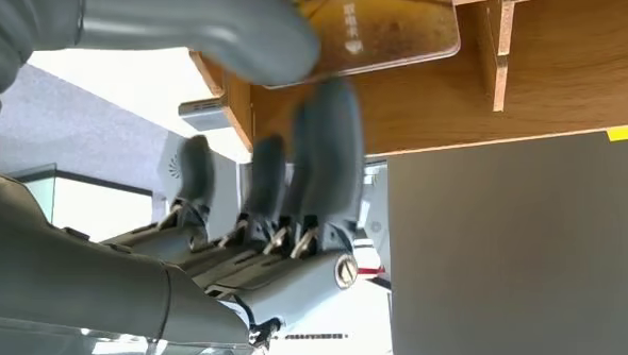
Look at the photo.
What's the camera depth reading for pixel (516, 239)?
Around 0.283 m
Distance of pixel (609, 263) from the lens?
Around 0.258 m
Which is closer to where the photo was taken from, pixel (430, 118) or pixel (485, 293)?
Pixel (430, 118)
Looking at this photo, would you say pixel (598, 120) is nearer to the camera than pixel (483, 285)? (yes/no)
Yes
What's the length of the vector from pixel (598, 120) to pixel (609, 263)?
Around 0.127 m
Where along the depth axis is pixel (536, 187), counting from the camera?
Around 0.293 m
